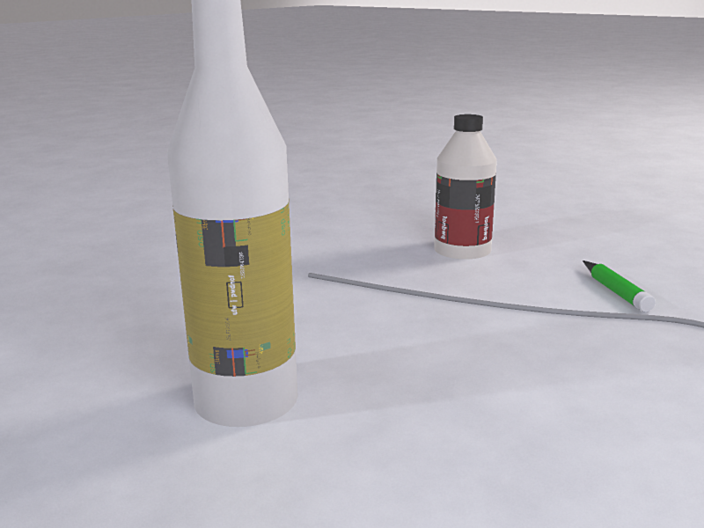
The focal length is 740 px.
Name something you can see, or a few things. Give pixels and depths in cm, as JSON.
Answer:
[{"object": "marker", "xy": [621, 286], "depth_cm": 69.2}, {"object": "bottle", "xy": [465, 192], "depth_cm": 77.1}]

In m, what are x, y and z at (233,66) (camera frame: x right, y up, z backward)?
(-0.071, 0.119, -0.446)

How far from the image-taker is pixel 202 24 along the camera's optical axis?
43.6 cm

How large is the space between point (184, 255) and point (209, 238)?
28 mm

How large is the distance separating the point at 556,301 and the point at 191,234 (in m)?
0.376

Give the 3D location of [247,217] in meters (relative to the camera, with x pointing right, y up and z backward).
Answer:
(-0.064, 0.029, -0.458)

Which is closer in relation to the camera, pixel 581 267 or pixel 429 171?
pixel 581 267

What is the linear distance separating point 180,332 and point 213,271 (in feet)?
0.641

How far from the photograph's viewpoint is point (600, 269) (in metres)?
0.727

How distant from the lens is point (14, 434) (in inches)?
19.92

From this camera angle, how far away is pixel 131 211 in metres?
0.971

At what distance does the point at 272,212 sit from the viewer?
468 millimetres

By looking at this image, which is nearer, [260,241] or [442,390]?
[260,241]

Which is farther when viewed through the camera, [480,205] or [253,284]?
[480,205]

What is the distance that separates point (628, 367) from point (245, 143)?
13.65 inches

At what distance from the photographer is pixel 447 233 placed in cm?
79.5

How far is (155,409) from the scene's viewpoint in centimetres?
53.2

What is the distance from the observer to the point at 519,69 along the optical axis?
89.16 inches
